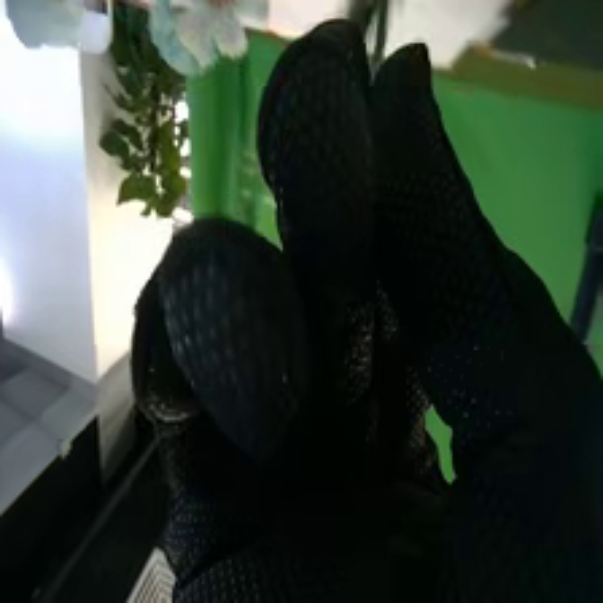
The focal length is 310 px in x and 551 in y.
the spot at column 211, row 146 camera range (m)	1.20
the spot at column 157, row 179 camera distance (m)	2.95
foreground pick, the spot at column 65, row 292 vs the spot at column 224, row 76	spot at column 224, row 76
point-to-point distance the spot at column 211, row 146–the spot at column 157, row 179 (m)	2.07
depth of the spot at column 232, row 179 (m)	1.23
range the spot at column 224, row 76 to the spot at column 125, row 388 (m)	2.87
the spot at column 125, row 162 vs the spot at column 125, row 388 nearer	spot at column 125, row 162
